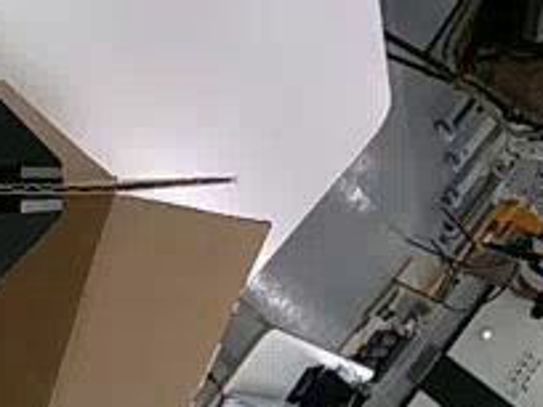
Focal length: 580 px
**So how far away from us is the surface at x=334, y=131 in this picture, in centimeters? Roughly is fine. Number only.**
60

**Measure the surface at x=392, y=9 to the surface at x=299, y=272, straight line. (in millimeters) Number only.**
1464

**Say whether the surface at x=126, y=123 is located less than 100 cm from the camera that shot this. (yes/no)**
yes

